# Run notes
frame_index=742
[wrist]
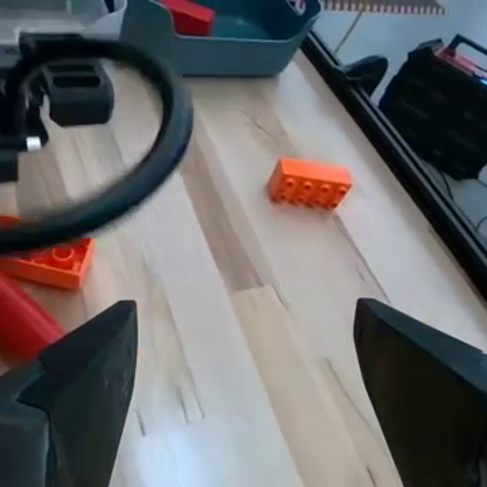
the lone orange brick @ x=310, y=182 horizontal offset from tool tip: Right by 0.082 m.
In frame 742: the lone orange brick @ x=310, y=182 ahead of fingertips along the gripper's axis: 0.273 m.
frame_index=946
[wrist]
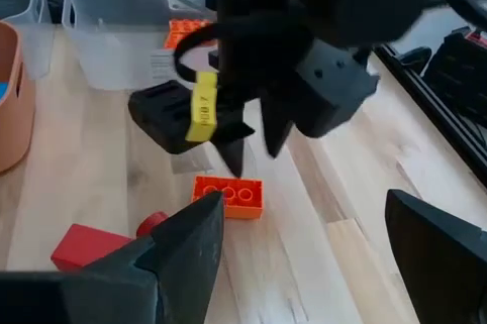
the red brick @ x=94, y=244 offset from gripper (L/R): Left by 0.142 m.
